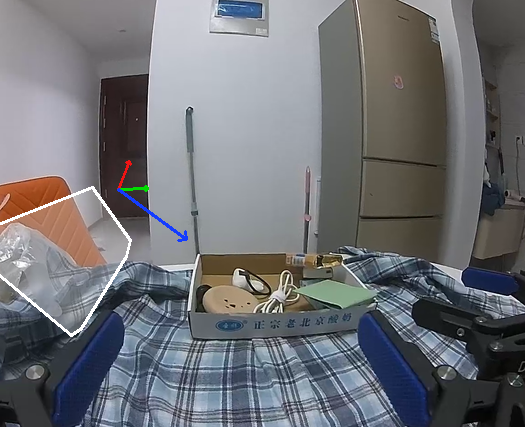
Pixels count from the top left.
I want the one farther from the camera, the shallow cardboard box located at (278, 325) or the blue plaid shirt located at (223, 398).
The shallow cardboard box

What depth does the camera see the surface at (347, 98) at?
118.8 centimeters

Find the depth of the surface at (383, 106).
105.8 centimeters

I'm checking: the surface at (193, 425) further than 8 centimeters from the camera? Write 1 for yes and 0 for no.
1

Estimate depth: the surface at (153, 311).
34.5 centimeters

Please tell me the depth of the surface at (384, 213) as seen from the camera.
116.1 centimeters

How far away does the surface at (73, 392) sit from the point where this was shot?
5.5 centimeters

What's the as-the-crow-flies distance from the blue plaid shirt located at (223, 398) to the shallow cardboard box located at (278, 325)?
11.7 centimeters

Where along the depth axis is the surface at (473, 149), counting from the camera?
129.9 centimeters

